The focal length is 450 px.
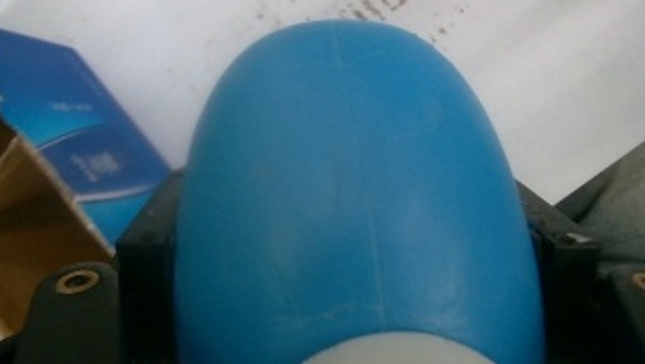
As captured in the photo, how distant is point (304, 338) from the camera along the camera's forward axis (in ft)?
0.200

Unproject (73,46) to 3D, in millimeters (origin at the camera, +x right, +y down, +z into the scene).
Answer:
(-228, -124, 391)

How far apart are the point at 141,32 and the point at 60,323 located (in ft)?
1.264

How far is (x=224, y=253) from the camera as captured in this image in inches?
2.66

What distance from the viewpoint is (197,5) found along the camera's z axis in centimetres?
38.4

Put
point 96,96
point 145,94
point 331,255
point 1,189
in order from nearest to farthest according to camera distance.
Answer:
point 331,255
point 1,189
point 96,96
point 145,94

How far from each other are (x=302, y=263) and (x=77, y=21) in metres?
0.421

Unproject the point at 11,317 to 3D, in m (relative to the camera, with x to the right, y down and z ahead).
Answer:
(-0.200, 0.087, 0.278)

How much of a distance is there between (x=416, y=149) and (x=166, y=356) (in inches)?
2.15

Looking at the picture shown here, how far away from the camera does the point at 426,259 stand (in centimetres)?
6.5

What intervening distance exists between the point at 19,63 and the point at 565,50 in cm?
42.7

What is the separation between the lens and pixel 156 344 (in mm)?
76

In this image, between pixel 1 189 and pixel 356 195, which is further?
pixel 1 189

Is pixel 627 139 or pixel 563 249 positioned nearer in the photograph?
pixel 563 249

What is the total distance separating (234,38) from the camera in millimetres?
389

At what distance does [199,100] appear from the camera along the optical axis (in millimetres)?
399

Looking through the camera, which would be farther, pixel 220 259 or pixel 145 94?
pixel 145 94

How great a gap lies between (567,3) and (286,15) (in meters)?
0.237

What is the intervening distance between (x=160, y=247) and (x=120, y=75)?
375 mm

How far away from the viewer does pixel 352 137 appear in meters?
0.071

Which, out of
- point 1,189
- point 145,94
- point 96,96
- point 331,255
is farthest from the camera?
point 145,94

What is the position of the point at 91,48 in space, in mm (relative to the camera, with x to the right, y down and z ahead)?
(-211, -122, 391)

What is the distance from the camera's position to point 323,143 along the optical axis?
0.231ft
